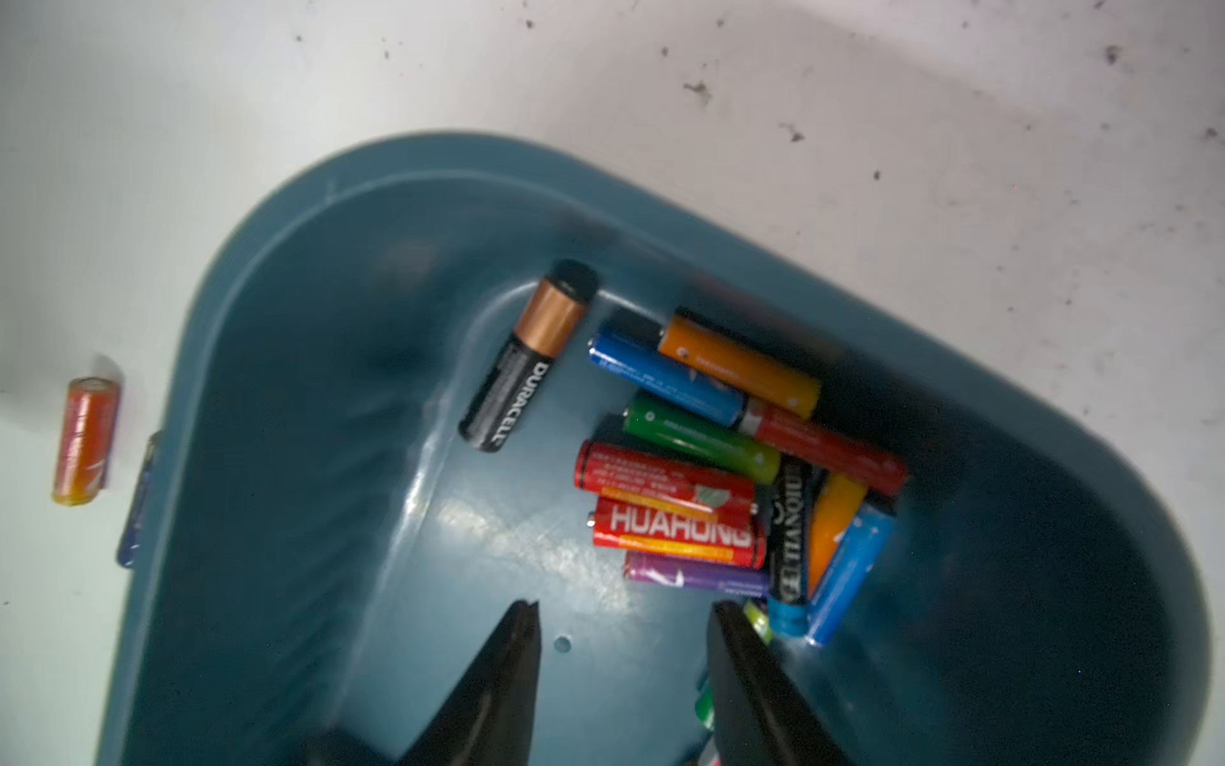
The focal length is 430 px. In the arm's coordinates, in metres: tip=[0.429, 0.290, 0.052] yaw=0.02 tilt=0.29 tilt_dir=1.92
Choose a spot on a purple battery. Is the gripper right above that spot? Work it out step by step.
Purple battery: pixel (648, 567)
Going straight down, the gripper lands at: (623, 559)
Offset right in the image ≈ 0.007 m
Offset up in the image ≈ -0.005 m
Image right, in the arm's axes = (cos(yaw), sin(yaw)) = (cos(0.02), sin(0.02)) = (1.000, 0.020)
Image up, in the arm's axes = (-sin(yaw), cos(yaw)) = (-0.020, 1.000)
Move = offset right * image right + offset up * image up = 0.007 * (1.000, 0.020) + (-0.005) * (-0.020, 1.000) = (0.007, -0.005) m
Target = tip + move = (0.429, 0.290) + (0.007, -0.005) = (0.436, 0.285) m
Length of the move = sqrt(0.007^2 + (-0.005)^2) = 0.009 m
Lined up (within 0.02 m)? 0.009 < 0.02, so yes
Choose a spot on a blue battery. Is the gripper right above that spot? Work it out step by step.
Blue battery: pixel (674, 381)
Going straight down, the gripper lands at: (623, 559)
Offset right in the image ≈ 0.012 m
Offset up in the image ≈ 0.047 m
Image right, in the arm's axes = (cos(yaw), sin(yaw)) = (cos(0.02), sin(0.02)) = (1.000, 0.020)
Image up, in the arm's axes = (-sin(yaw), cos(yaw)) = (-0.020, 1.000)
Move = offset right * image right + offset up * image up = 0.012 * (1.000, 0.020) + 0.047 * (-0.020, 1.000) = (0.011, 0.047) m
Target = tip + move = (0.429, 0.290) + (0.011, 0.047) = (0.440, 0.337) m
Length of the move = sqrt(0.011^2 + 0.047^2) = 0.048 m
Lined up (within 0.02 m)? 0.048 >= 0.02, so no
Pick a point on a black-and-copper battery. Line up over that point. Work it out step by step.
Black-and-copper battery: pixel (555, 309)
Going straight down, the gripper lands at: (623, 559)
Offset right in the image ≈ -0.019 m
Offset up in the image ≈ 0.063 m
Image right, in the arm's axes = (cos(yaw), sin(yaw)) = (cos(0.02), sin(0.02)) = (1.000, 0.020)
Image up, in the arm's axes = (-sin(yaw), cos(yaw)) = (-0.020, 1.000)
Move = offset right * image right + offset up * image up = -0.019 * (1.000, 0.020) + 0.063 * (-0.020, 1.000) = (-0.020, 0.063) m
Target = tip + move = (0.429, 0.290) + (-0.020, 0.063) = (0.409, 0.353) m
Length of the move = sqrt((-0.020)^2 + 0.063^2) = 0.066 m
Lined up before the move (within 0.02 m)? 0.066 >= 0.02, so no
